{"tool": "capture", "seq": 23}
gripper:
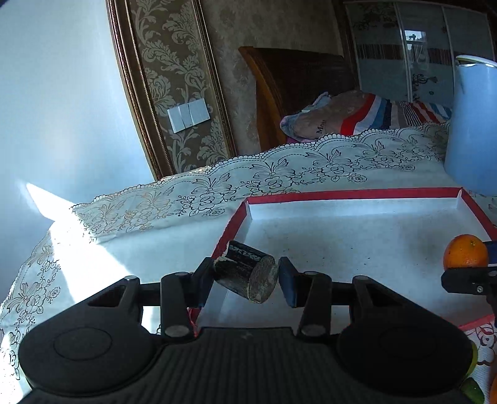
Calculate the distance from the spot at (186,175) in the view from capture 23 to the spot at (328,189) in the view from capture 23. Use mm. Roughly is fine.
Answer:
300 millimetres
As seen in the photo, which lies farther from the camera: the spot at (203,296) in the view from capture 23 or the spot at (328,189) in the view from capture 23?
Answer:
the spot at (328,189) in the view from capture 23
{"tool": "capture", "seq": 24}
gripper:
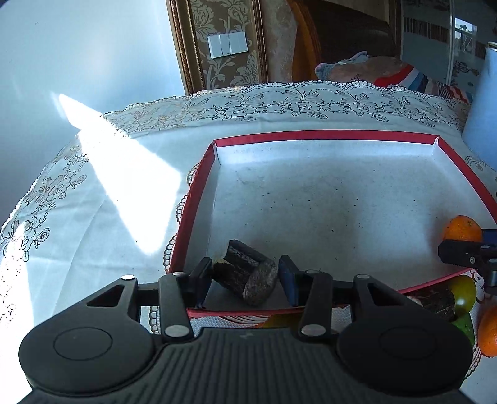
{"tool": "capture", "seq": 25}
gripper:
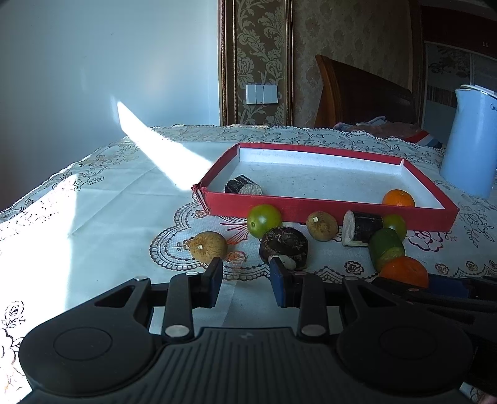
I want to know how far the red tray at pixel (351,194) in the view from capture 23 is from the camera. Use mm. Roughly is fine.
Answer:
266 millimetres
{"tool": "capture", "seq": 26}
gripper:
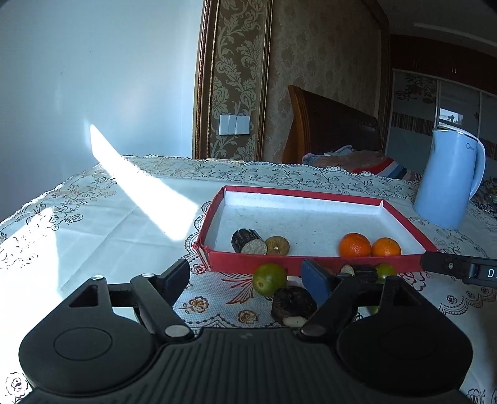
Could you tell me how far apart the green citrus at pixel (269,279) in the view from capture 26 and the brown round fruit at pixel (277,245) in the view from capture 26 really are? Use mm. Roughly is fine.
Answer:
59 millimetres
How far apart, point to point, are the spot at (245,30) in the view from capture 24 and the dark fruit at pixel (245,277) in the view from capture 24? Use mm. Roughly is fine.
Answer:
937 millimetres
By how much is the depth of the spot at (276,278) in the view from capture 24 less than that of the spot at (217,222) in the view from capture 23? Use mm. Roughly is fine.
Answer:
187 millimetres
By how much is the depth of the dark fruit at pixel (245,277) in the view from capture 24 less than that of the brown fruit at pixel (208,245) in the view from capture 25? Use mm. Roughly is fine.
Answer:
50 millimetres
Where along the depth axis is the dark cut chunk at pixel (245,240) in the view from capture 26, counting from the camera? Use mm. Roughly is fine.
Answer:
243 millimetres
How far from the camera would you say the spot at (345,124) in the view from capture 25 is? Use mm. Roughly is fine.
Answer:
1173 millimetres
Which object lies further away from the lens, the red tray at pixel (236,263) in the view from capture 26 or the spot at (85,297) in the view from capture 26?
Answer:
the red tray at pixel (236,263) in the view from capture 26
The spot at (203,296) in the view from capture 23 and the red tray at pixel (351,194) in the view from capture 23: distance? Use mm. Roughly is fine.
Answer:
226 millimetres
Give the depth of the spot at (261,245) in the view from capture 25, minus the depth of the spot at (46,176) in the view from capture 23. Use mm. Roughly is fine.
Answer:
-319 millimetres
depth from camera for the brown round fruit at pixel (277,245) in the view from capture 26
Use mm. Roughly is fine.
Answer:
257 millimetres
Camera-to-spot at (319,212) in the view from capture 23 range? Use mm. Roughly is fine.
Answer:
282 millimetres
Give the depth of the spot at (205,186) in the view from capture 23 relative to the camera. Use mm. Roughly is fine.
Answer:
437 millimetres
